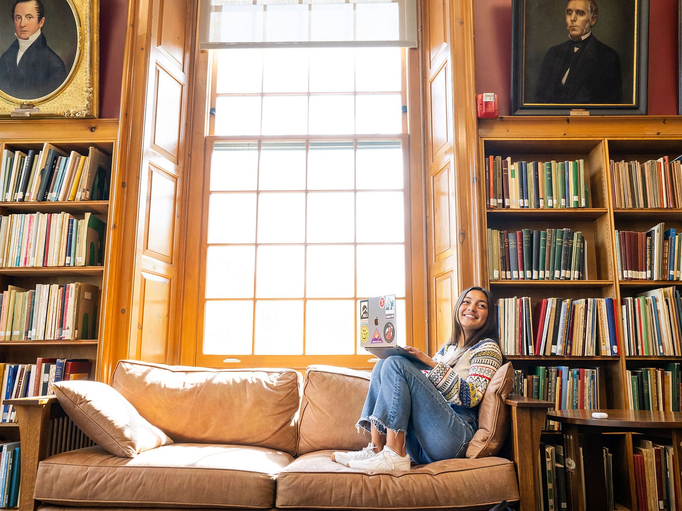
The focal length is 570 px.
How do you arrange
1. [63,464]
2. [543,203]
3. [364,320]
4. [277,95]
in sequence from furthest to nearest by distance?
[277,95] → [543,203] → [364,320] → [63,464]

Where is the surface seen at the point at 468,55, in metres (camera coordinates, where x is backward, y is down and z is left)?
(-3.21, -1.13, -0.72)

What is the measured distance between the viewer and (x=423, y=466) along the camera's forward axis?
221 cm

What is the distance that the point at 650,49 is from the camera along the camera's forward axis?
11.2 ft

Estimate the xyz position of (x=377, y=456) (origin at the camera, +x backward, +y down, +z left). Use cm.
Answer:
(-219, 77, -14)

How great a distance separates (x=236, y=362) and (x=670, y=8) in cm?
341

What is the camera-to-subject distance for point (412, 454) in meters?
2.44

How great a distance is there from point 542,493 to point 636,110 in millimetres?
2112

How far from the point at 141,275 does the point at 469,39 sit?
7.33 ft

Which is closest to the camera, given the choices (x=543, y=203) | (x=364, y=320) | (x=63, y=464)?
(x=63, y=464)

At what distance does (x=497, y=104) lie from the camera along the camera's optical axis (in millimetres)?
3166

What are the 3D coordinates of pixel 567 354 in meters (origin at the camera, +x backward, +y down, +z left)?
(-2.96, 0.52, -1.18)

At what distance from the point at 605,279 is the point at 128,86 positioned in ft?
9.35

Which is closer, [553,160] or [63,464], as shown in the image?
[63,464]

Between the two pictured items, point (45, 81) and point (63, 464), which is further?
point (45, 81)

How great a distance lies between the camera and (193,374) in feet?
9.28

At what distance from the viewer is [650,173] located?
3.13 meters

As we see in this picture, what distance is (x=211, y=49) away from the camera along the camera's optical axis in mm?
3835

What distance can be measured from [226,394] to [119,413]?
1.69ft

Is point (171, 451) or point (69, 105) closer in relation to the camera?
point (171, 451)

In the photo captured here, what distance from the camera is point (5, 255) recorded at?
3205 millimetres

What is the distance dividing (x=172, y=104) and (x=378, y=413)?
7.62ft

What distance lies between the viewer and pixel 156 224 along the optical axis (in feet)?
10.9
